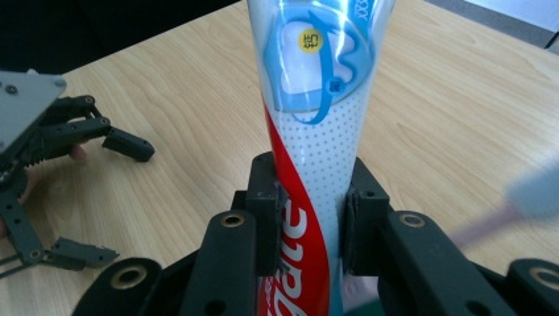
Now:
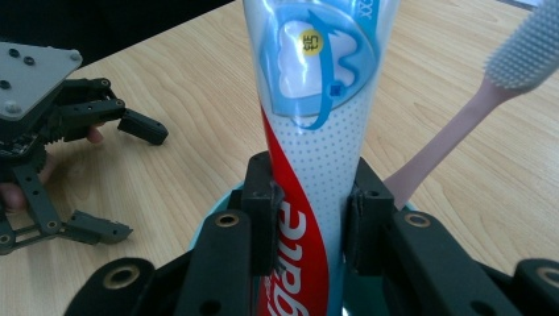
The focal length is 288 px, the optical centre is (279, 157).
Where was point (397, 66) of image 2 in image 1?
[382, 85]
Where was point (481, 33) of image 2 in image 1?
[461, 54]
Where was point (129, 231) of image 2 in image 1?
[116, 255]
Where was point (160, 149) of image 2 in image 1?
[146, 166]
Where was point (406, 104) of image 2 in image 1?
[390, 125]
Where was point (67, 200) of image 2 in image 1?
[49, 220]
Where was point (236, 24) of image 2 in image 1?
[223, 34]
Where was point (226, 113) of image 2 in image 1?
[213, 130]
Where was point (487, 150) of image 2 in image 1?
[464, 173]
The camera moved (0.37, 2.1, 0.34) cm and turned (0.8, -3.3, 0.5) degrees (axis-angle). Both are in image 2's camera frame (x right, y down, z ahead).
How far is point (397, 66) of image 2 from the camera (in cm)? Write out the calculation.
In image 1: (382, 85)
Lens distortion: small
With the camera's turn undone = (382, 85) rotated by (-0.8, 3.3, -0.5) degrees = (400, 87)
Shift in y = 87 − 66 = 21 px
Pixels from centre = 87 − 157 = -70 px
Depth = (focal length × move down − pixels from centre × move ahead) / shift = (288 × 2.1 − (-70) × 0.34) / 21 = (604.8 − (-23.8)) / 21 = 628.6 / 21 = 29.9 cm
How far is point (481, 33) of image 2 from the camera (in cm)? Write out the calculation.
In image 1: (461, 54)
Lens distortion: small
With the camera's turn undone = (461, 54) rotated by (-0.8, 3.3, -0.5) degrees = (483, 53)
Shift in y = 53 − 33 = 20 px
Pixels from centre = 53 − 157 = -104 px
Depth = (focal length × move down − pixels from centre × move ahead) / shift = (288 × 2.1 − (-104) × 0.34) / 20 = (604.8 − (-35.36)) / 20 = 640.16 / 20 = 32.0 cm
